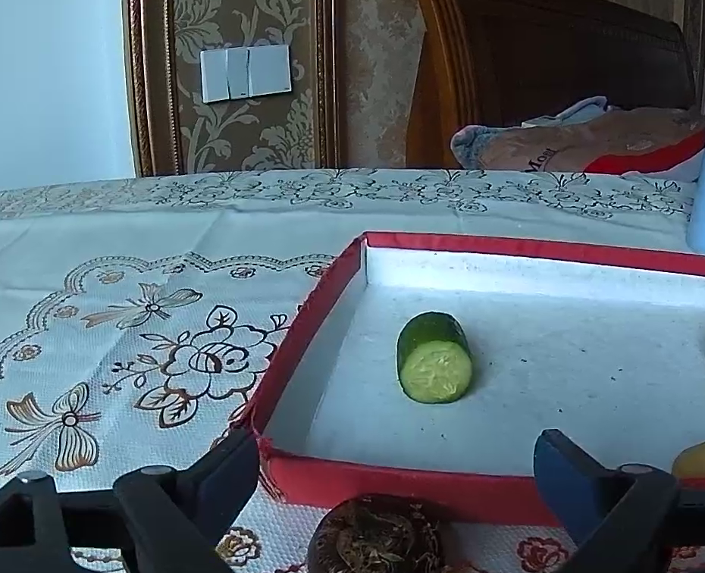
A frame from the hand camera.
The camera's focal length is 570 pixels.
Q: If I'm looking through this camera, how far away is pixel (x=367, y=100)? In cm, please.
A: The camera sees pixel (x=367, y=100) at a depth of 119.1 cm.
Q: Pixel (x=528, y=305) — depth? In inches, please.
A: In this image, the depth of pixel (x=528, y=305) is roughly 12.9 in.
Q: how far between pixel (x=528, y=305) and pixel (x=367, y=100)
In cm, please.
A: The distance from pixel (x=528, y=305) to pixel (x=367, y=100) is 96.2 cm.
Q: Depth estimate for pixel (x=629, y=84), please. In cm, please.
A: Seen from the camera, pixel (x=629, y=84) lies at a depth of 172.6 cm.
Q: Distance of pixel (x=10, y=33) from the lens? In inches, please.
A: The z-distance from the camera to pixel (x=10, y=33) is 27.9 in.
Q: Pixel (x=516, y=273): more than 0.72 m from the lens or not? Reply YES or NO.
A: NO
